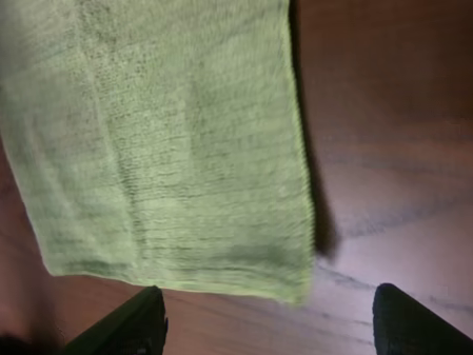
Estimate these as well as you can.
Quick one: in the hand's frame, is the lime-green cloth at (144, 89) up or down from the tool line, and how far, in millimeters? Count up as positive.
37
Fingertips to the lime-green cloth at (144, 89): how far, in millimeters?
183
